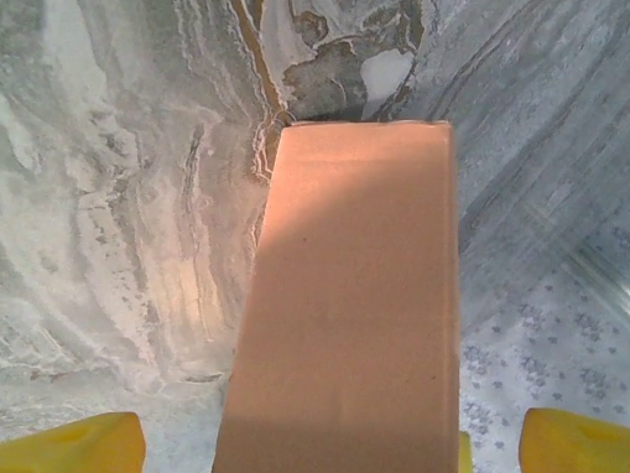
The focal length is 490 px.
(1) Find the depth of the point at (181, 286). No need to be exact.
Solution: 148 millimeters
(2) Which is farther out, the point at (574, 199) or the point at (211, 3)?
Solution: the point at (574, 199)
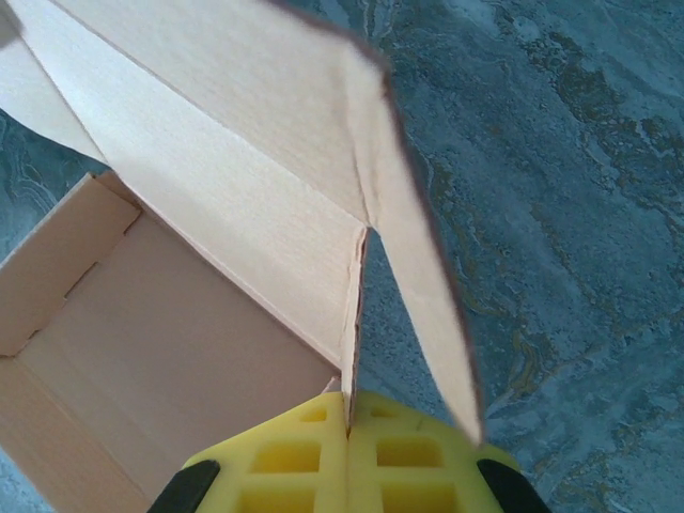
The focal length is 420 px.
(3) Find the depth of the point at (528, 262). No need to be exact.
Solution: 206 millimeters
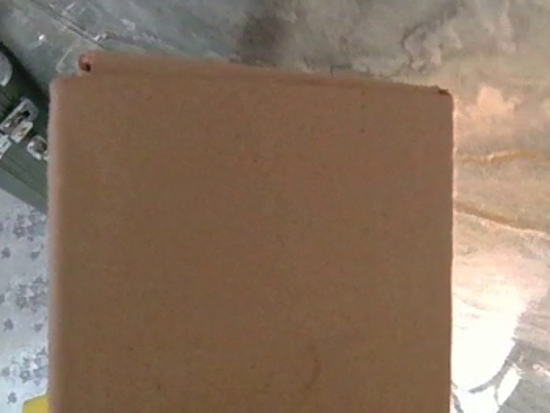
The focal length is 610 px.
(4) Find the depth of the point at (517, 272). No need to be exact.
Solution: 123 millimeters
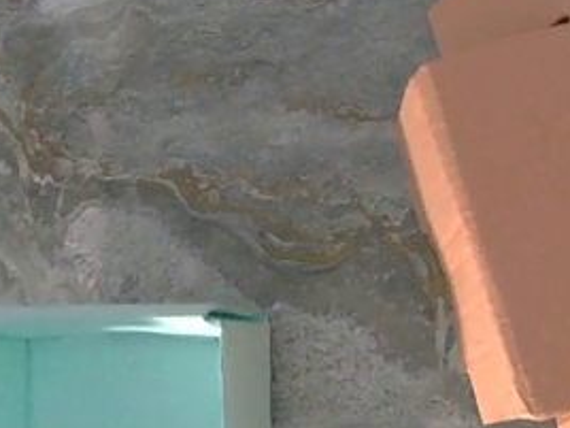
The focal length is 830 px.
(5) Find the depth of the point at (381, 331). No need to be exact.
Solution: 265 millimeters
